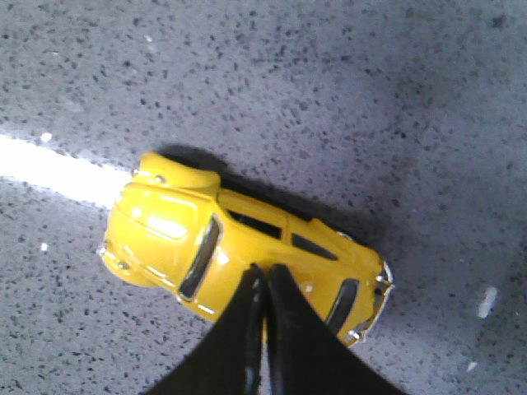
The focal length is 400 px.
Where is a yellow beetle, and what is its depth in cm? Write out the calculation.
Position in the image: (184, 234)
Edges: (116, 202), (374, 321)
Span in the image = sqrt((374 - 116)^2 + (321 - 202)^2) = 284 px
Real span ≈ 10.0 cm
Depth = focal length * real span / span in the image = 400 * 10.0 / 284 = 14.1 cm
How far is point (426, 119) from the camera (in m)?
0.160
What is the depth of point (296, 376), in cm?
6.7
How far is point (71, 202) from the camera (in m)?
0.157
